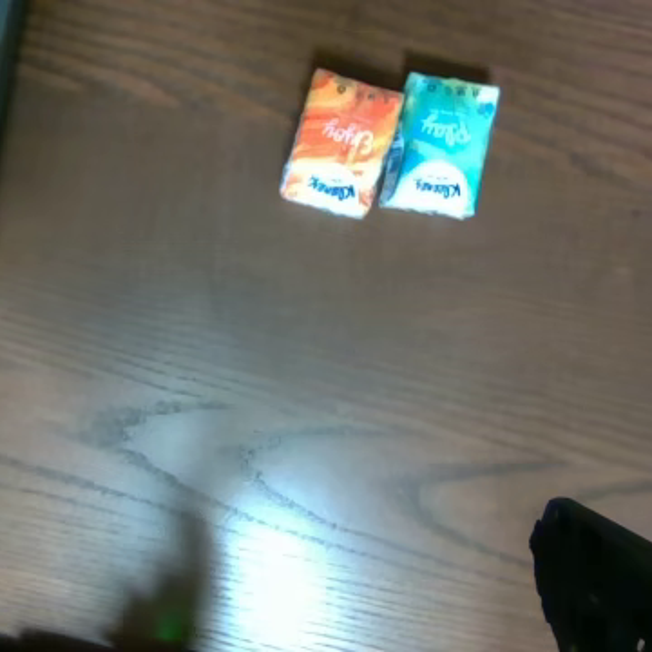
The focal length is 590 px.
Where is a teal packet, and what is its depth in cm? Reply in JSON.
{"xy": [433, 165], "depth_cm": 32.6}
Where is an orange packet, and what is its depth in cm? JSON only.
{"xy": [350, 116], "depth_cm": 33.0}
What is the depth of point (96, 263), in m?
0.379
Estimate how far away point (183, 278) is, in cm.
37.8
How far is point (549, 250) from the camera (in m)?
0.364
